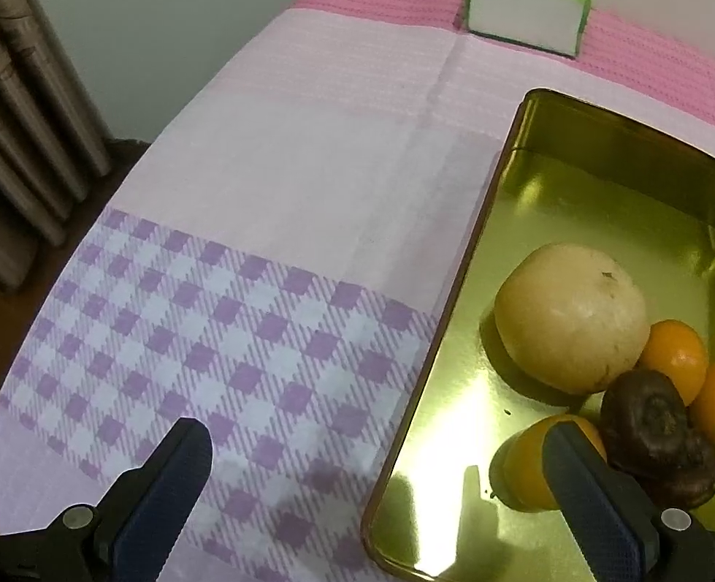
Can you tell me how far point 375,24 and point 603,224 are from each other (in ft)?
0.800

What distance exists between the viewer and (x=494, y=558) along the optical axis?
0.495 ft

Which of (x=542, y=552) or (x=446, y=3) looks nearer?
(x=542, y=552)

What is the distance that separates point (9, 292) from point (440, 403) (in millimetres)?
1041

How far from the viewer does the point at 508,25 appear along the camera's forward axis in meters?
0.296

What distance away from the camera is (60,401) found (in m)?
0.190

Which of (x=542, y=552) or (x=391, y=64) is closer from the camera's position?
(x=542, y=552)

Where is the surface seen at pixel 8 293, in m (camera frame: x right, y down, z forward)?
(-0.823, 0.003, 0.825)

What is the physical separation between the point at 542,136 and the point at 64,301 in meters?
0.288

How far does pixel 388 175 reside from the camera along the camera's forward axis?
0.795 feet

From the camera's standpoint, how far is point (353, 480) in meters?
0.170

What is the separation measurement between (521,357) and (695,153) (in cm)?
15.8

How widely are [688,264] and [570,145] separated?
3.86 inches

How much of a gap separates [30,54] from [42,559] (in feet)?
3.124

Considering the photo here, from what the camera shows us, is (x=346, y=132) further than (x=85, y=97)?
No

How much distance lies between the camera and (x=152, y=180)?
0.832 feet

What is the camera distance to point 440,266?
0.700 ft

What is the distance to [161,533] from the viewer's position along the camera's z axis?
7.7 cm

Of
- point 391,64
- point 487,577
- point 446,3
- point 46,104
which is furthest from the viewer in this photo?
point 46,104

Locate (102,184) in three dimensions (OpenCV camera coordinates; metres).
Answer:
(-0.603, -0.251, 0.920)

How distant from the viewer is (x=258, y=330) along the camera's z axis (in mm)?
203

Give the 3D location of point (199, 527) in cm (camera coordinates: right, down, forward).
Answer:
(-6.8, 9.9, 16.3)

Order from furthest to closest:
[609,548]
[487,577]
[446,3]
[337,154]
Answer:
[446,3], [337,154], [487,577], [609,548]
